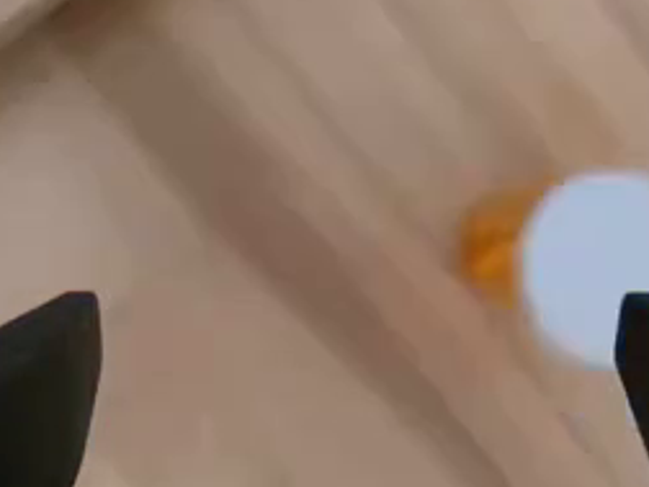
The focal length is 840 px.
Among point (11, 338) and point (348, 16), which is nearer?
point (11, 338)

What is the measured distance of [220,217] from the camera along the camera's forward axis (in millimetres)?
253

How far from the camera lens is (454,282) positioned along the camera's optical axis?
10.41 inches

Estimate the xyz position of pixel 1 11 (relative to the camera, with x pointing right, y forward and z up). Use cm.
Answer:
(-8.0, 19.9, 5.7)

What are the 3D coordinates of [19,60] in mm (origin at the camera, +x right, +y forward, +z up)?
(-91, 242, 54)

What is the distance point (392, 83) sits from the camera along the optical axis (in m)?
0.257

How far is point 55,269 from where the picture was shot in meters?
0.249

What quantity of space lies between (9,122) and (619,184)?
0.171 meters

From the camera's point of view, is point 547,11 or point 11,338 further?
point 547,11

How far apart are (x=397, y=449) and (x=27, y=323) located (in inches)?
7.48

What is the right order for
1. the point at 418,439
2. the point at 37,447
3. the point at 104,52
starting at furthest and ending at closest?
the point at 418,439, the point at 104,52, the point at 37,447

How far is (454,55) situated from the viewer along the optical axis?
0.258 meters

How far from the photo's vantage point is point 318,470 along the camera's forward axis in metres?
0.264

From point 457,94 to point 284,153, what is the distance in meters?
0.057

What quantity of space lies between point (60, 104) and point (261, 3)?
6.7 centimetres

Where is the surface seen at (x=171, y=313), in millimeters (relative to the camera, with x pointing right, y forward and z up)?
(-47, 254, -21)

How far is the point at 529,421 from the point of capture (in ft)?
0.891

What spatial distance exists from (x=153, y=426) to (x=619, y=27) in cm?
19.1

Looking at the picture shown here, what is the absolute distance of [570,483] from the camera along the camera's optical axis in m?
0.275

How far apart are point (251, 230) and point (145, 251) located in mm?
32

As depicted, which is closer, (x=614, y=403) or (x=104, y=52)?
(x=104, y=52)

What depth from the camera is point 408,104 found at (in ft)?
0.846

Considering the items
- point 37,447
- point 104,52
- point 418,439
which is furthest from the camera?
point 418,439
